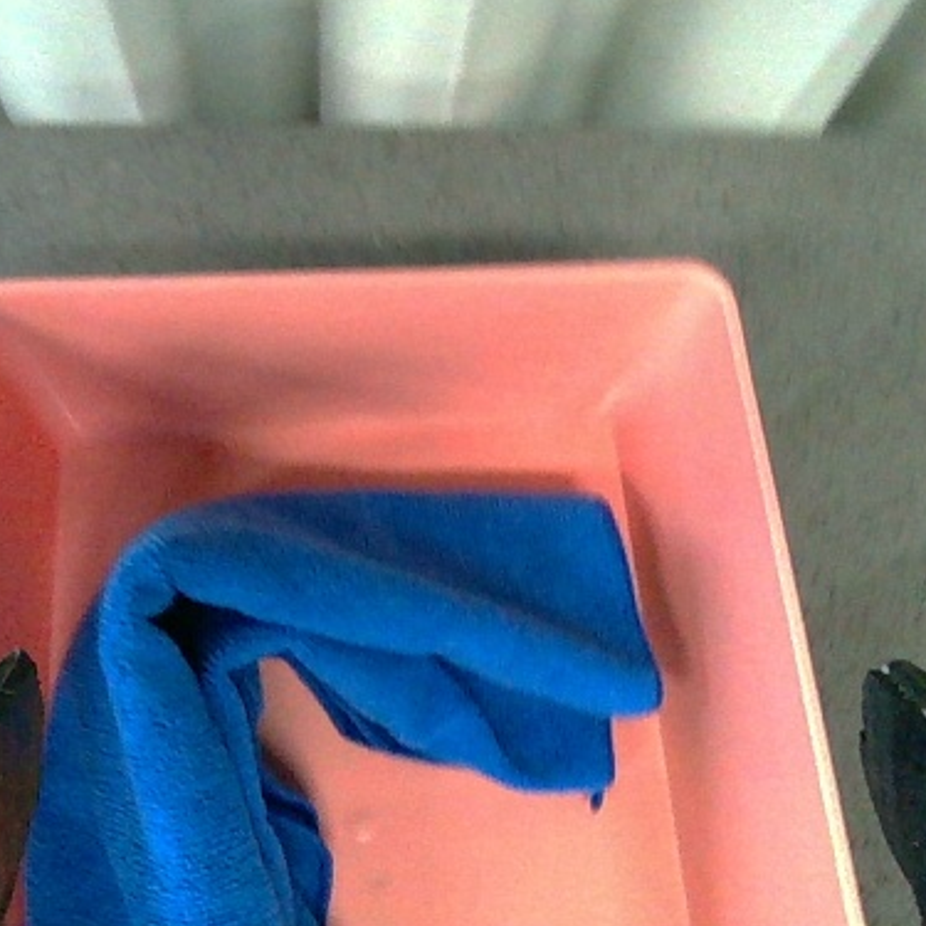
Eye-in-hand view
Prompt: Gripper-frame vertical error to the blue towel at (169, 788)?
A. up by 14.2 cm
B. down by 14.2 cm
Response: B

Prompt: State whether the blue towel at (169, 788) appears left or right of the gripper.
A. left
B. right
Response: A

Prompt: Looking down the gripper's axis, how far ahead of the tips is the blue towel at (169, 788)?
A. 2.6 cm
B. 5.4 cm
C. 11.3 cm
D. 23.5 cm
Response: C

